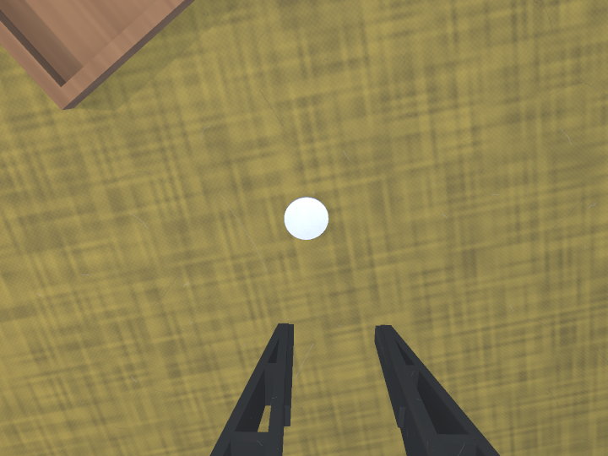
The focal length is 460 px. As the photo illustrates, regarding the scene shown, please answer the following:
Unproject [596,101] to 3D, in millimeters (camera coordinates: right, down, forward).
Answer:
(142, -61, 222)

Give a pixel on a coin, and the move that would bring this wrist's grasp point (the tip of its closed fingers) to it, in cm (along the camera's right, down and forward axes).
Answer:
[306,218], offset (-0.8, -3.6, 9.7)

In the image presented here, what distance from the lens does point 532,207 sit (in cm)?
23.8

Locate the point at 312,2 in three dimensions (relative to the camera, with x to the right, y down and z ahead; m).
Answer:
(0.004, -0.101, 0.204)

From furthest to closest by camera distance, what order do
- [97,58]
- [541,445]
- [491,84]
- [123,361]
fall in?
[541,445], [123,361], [491,84], [97,58]

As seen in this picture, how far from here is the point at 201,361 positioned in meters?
0.259

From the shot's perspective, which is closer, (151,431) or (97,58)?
(97,58)

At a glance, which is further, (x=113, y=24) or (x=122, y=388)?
(x=122, y=388)

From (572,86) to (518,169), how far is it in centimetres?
4.5

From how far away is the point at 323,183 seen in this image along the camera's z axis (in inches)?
9.04

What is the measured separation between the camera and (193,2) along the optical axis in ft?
0.662

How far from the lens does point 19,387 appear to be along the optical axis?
260 millimetres

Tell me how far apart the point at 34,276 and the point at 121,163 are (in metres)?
0.079

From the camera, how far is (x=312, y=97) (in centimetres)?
21.6

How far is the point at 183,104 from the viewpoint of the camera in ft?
0.706

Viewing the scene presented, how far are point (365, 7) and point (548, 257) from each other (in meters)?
0.161

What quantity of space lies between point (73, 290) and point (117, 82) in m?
0.112

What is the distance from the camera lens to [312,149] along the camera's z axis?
0.224 m
